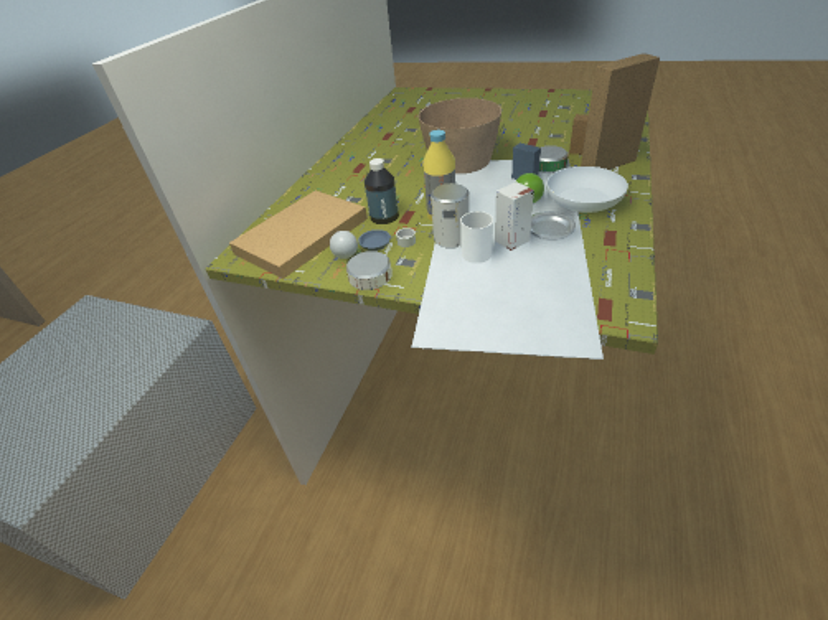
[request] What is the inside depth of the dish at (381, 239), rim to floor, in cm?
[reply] 1 centimetre
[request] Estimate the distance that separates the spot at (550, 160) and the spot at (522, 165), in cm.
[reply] 8 centimetres
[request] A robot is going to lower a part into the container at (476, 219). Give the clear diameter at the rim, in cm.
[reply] 6 centimetres
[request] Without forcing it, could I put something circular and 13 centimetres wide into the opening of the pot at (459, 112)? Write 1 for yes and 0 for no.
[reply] 1
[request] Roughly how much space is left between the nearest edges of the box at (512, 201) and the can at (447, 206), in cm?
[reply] 5 centimetres
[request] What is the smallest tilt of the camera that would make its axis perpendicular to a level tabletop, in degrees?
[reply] 48 degrees
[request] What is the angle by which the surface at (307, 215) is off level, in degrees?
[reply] 0 degrees
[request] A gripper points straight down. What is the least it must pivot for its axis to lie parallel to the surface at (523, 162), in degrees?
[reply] 0 degrees
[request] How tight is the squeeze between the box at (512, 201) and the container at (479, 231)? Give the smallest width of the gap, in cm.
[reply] 3 centimetres
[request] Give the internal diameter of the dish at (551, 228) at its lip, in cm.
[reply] 9 centimetres
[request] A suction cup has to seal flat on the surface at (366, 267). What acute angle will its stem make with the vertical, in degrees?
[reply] 2 degrees
